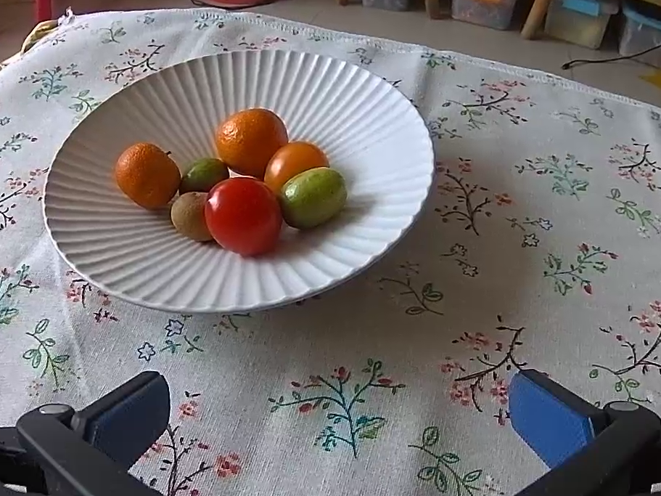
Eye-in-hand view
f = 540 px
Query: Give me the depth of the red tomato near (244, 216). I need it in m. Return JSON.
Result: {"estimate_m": 0.244}
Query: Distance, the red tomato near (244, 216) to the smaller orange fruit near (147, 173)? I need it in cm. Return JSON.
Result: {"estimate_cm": 6.3}
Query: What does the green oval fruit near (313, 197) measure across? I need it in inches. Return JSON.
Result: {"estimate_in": 1.3}
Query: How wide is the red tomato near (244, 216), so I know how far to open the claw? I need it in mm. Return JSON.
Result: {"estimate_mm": 36}
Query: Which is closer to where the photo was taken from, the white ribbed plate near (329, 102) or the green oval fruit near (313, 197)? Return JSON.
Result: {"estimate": "green oval fruit"}
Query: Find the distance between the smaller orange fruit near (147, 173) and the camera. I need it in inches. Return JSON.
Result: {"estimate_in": 10.4}
